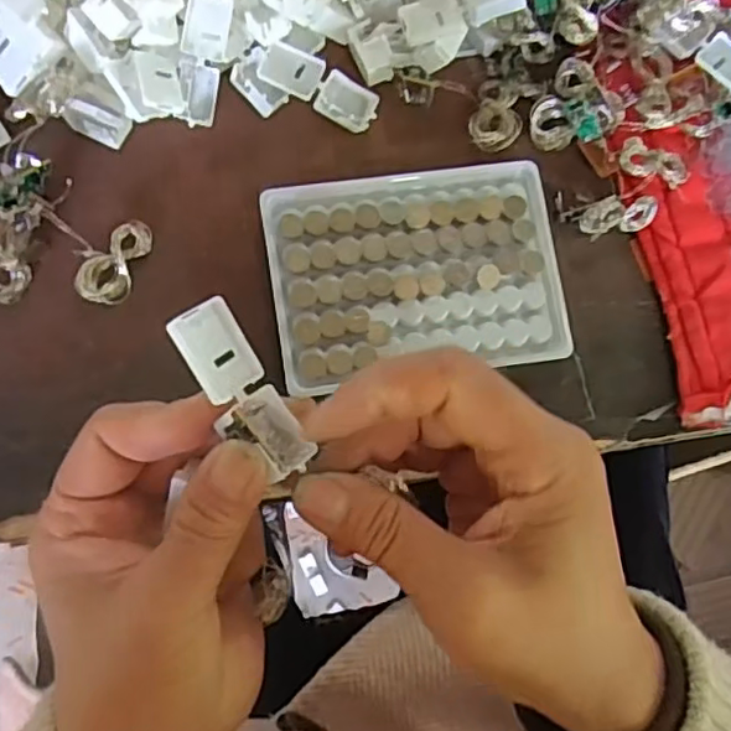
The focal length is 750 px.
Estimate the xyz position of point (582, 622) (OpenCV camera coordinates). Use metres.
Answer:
(0.061, 0.072, 0.211)

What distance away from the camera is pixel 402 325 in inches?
13.30

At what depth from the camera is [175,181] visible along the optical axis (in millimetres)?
349

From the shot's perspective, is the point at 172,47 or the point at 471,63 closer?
the point at 172,47

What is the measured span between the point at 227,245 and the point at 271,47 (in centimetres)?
9.2

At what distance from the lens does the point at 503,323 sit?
34.2 cm

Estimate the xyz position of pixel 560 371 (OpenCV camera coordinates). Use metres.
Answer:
(0.090, 0.003, 0.346)

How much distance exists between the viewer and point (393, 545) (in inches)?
8.30

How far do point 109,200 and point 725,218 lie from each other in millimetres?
292

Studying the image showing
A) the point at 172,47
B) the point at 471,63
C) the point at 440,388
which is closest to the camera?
the point at 440,388

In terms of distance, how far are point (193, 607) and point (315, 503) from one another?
0.147ft

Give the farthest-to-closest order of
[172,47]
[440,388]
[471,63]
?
[471,63], [172,47], [440,388]

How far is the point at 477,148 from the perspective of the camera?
361 millimetres

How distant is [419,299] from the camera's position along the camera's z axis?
0.338m

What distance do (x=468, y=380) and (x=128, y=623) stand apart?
0.117 metres

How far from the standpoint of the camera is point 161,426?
0.219 meters

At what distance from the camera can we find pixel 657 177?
0.361 meters

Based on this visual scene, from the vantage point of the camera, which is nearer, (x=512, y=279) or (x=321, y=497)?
(x=321, y=497)

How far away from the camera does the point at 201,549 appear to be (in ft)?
0.700

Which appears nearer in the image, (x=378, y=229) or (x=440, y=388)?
(x=440, y=388)

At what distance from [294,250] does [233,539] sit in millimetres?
155

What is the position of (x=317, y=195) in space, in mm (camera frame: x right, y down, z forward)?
(-22, -77, 341)

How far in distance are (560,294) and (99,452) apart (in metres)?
0.213
